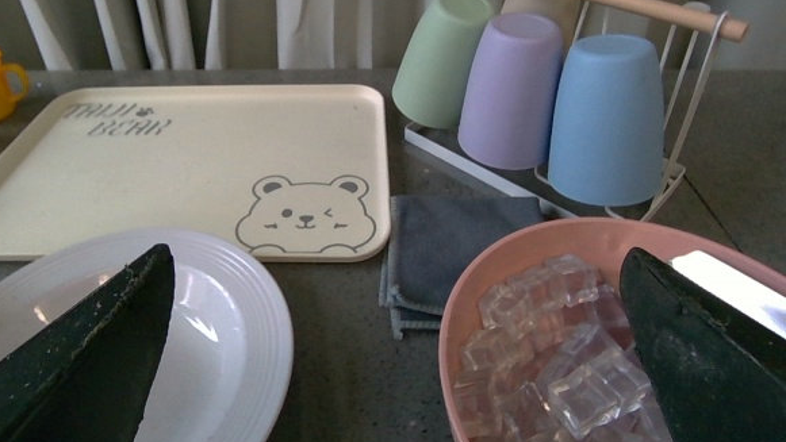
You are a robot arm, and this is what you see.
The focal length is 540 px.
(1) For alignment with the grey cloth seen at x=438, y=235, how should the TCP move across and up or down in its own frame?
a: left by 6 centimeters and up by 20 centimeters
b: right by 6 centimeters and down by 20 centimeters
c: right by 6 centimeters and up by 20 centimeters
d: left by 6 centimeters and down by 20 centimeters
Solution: b
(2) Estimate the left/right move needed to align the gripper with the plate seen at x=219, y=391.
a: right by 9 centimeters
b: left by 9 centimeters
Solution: b
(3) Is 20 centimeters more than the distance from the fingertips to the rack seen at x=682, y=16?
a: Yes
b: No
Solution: b
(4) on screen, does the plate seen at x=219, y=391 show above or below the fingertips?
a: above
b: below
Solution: b
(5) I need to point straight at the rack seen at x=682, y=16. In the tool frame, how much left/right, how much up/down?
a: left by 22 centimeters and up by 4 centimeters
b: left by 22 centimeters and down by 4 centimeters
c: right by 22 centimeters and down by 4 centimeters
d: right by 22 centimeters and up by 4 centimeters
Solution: c
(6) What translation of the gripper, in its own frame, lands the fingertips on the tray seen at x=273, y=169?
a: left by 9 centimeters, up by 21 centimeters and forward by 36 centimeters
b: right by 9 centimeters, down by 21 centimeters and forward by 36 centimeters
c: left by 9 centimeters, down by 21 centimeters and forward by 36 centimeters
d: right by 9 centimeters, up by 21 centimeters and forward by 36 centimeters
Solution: c
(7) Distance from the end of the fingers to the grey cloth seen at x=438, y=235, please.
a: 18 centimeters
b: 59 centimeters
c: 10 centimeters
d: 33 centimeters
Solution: d
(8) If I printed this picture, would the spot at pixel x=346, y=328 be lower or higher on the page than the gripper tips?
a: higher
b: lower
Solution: b
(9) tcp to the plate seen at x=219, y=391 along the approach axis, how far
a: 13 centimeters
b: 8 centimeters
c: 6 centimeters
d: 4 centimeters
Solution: a
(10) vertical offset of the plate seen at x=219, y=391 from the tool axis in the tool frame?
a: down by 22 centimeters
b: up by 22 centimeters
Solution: a
